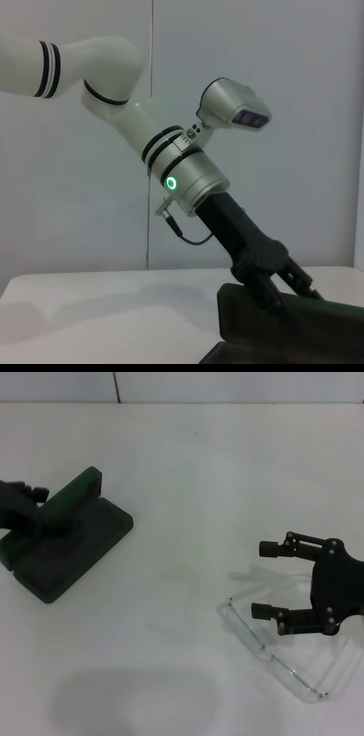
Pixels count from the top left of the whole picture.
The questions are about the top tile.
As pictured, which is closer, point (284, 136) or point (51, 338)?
point (51, 338)

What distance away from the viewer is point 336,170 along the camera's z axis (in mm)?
814

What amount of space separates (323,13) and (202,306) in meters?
0.497

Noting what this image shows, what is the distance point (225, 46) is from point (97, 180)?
0.954 feet

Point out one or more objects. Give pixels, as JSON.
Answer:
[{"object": "lid", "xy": [312, 330]}]

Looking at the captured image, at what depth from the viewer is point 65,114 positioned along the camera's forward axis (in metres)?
0.696

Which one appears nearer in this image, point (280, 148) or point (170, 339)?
point (170, 339)

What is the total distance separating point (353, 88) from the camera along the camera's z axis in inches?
31.12

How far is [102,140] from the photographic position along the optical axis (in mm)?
716

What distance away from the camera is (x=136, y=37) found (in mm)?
692

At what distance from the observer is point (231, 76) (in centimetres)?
73.6

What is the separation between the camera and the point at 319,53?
76.4 centimetres

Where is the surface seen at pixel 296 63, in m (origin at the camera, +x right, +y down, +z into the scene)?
(0.185, -0.193, 0.757)

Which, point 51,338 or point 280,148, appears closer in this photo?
point 51,338

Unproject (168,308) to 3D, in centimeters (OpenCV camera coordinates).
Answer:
(-1.9, 16.8, 60.8)

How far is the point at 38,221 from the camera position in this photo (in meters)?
0.721

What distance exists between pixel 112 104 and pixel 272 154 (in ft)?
1.245

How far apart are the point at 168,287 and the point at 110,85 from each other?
0.354m
